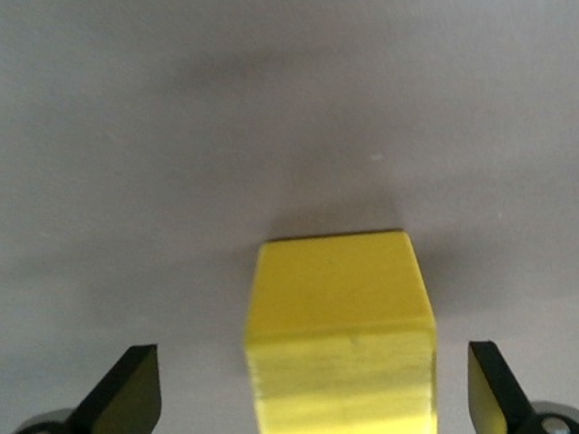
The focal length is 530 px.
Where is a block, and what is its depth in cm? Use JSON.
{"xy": [341, 326], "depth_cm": 13.4}
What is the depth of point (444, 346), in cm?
19.2
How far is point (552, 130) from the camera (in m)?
0.16
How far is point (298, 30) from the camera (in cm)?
15.0
